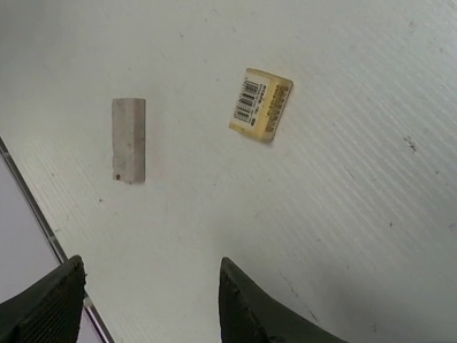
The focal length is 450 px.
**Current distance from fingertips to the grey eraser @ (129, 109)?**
Something like 166 millimeters.

